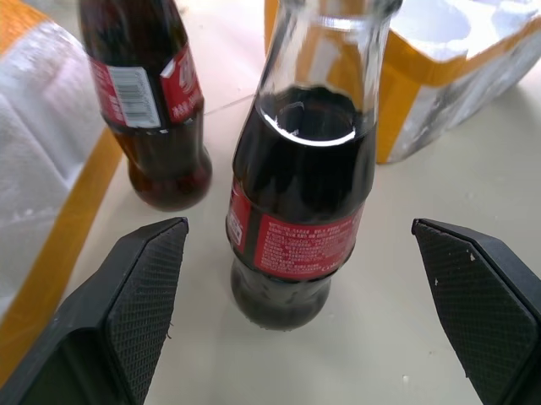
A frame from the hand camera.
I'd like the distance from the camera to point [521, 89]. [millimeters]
335 mm.
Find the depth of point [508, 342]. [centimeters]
6.2 cm.
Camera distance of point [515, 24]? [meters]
0.218 m.
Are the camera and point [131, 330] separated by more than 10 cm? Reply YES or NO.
NO.
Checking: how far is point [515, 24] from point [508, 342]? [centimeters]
24.3 cm.
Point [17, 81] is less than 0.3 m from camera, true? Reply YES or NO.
YES.
